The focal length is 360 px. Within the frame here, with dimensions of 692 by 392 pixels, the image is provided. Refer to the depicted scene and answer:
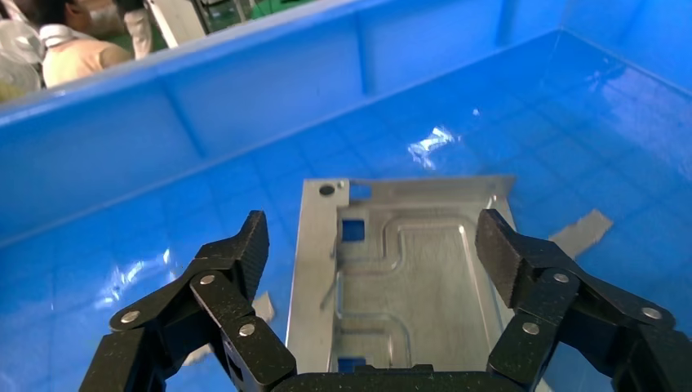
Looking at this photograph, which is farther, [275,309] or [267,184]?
[267,184]

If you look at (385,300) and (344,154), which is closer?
(385,300)

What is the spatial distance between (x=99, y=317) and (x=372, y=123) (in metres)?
0.31

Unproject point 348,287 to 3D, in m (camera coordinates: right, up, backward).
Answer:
(0.001, -0.065, -0.263)

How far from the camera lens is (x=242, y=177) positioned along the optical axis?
0.36 m

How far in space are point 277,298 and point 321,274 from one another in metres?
0.04

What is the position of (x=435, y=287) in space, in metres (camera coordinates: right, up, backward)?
(0.064, -0.063, -0.255)

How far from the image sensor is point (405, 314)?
0.806ft

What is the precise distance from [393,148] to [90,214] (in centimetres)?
31.1

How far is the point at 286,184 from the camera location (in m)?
0.35

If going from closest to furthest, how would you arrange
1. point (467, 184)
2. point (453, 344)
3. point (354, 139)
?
point (453, 344) → point (467, 184) → point (354, 139)

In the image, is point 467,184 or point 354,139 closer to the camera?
point 467,184

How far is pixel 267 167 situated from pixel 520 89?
298mm

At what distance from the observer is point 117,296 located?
289 mm

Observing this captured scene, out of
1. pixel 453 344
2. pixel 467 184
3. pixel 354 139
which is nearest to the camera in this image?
pixel 453 344

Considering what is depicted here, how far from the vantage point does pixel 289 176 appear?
13.95 inches

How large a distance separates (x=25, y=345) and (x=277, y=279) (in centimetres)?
19.8

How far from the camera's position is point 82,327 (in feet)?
0.91

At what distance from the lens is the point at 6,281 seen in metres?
0.31

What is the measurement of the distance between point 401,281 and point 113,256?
0.26 m

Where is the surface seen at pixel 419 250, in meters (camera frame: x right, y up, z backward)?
(0.056, -0.039, -0.274)

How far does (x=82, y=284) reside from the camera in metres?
0.30

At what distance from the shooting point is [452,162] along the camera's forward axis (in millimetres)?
345
